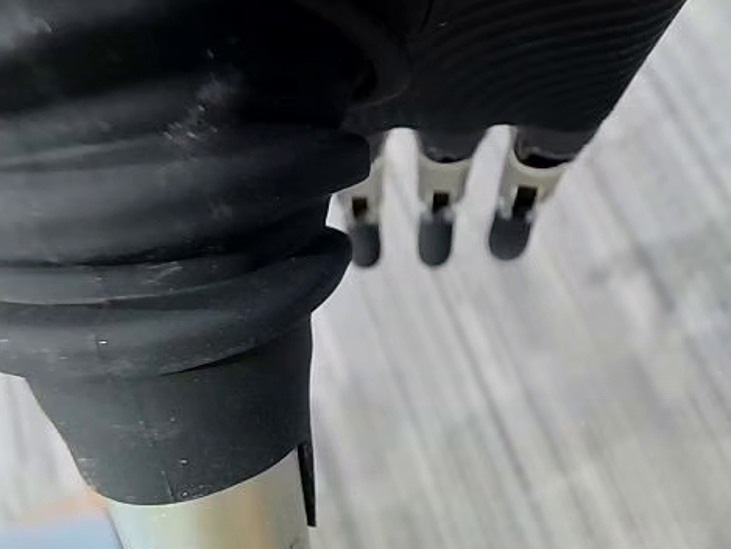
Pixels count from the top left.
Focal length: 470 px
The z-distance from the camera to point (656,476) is 487 millimeters.
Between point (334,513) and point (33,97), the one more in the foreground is point (33,97).
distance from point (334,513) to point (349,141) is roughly 700 millimeters
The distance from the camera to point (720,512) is 458 millimeters.
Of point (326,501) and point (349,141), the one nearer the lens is point (349,141).
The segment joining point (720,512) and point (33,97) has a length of 627 millimeters.
